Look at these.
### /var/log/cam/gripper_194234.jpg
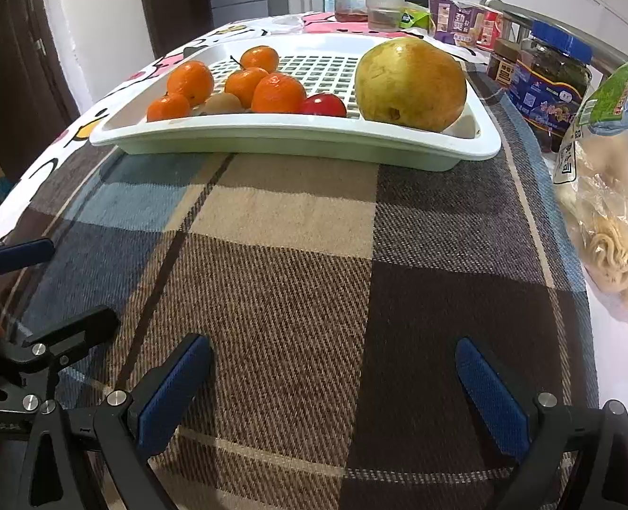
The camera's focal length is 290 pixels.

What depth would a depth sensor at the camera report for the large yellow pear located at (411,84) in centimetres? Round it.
roughly 13 centimetres
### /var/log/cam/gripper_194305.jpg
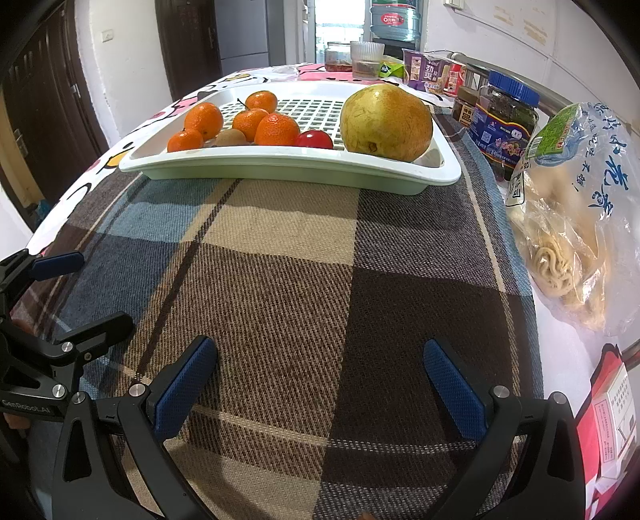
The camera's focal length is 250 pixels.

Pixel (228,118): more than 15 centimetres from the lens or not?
yes
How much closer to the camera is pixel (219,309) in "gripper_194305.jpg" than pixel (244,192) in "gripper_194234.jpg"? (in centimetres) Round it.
4 centimetres
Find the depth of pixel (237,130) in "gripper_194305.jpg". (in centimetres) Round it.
roughly 18 centimetres
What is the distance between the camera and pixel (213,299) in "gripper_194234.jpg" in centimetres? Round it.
roughly 12 centimetres
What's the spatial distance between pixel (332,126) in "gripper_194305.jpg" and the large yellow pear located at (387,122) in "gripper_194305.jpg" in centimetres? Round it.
roughly 12 centimetres
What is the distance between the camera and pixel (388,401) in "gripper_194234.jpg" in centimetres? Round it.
roughly 10 centimetres
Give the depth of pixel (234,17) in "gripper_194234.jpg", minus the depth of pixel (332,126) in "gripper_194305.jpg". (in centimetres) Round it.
144 centimetres
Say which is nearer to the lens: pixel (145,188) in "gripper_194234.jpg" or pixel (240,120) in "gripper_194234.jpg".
pixel (240,120) in "gripper_194234.jpg"
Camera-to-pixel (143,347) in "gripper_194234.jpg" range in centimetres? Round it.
roughly 11 centimetres
